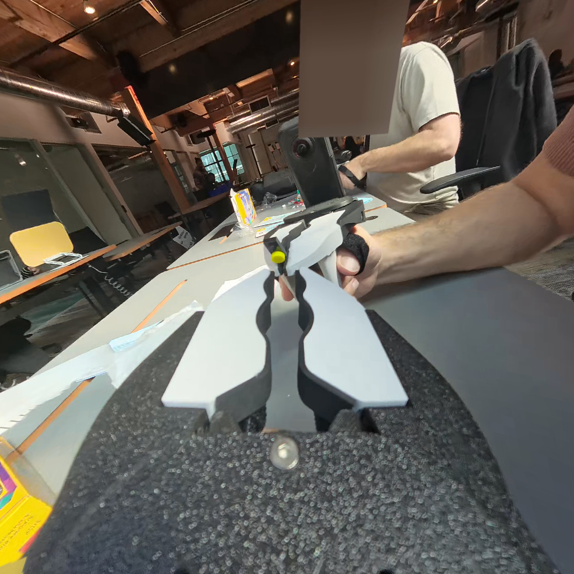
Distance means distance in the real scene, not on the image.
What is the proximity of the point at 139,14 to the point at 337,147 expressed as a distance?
15.880ft

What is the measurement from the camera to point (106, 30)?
362.1 centimetres

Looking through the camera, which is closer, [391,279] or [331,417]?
[331,417]

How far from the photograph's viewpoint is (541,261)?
1393mm

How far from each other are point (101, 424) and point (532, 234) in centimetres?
40.9

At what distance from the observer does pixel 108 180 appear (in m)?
4.984

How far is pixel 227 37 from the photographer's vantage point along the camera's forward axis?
392.7cm

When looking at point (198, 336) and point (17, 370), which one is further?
point (17, 370)

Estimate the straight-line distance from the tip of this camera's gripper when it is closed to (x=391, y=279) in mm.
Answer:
218

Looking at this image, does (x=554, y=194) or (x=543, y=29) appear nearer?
(x=554, y=194)

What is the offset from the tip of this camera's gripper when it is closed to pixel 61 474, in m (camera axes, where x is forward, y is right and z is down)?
(0.083, -0.212, 0.186)

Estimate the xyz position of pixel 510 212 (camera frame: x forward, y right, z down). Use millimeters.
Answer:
(283, 263, -88)

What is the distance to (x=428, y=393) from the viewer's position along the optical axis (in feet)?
0.213

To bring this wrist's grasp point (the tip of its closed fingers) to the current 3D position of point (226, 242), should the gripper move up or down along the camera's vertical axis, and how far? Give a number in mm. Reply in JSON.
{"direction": "up", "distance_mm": 163}

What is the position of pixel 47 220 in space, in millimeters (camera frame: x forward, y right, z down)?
(1705, -1694, -469)

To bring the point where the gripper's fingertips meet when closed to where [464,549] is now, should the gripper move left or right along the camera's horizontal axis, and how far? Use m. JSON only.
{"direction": "right", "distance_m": 0.029}

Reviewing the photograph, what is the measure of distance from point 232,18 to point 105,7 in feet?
5.621

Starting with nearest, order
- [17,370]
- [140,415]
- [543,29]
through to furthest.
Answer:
[140,415] < [17,370] < [543,29]

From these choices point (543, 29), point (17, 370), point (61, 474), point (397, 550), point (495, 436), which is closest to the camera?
point (397, 550)

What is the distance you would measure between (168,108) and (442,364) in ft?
19.154

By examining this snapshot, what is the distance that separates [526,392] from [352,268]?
0.484ft

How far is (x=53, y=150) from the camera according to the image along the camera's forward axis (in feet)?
13.847

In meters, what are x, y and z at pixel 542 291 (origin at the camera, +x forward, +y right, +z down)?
(0.244, 0.260, 0.004)

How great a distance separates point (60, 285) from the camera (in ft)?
5.317

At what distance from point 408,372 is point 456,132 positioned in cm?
87.9

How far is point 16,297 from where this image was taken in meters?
1.420

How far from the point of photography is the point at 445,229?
0.971 feet
